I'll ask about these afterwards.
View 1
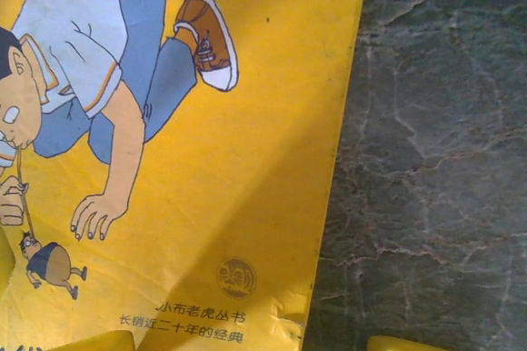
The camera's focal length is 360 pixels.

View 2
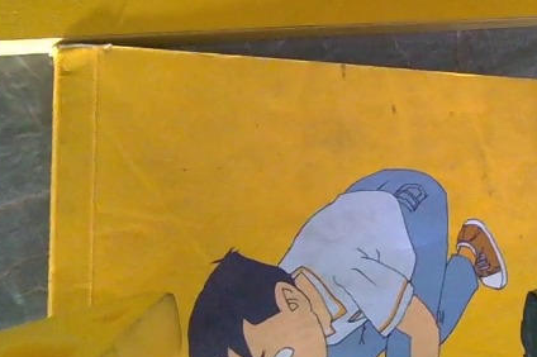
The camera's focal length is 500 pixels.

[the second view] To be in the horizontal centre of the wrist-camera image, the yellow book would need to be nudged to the left.
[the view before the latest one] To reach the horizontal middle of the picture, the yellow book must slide right.
